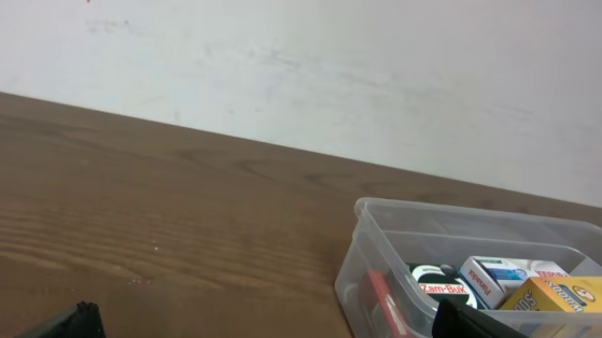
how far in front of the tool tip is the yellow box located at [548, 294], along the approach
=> Around 14.5 cm
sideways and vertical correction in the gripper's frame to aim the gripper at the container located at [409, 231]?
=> 14.8 cm right; 11.3 cm down
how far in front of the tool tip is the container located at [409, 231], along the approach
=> Around 22.3 cm
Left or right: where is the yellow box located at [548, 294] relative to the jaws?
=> Right
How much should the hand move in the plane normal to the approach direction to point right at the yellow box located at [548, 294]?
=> 23.3 cm right; 12.3 cm down
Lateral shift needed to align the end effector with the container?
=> 14.8 cm right
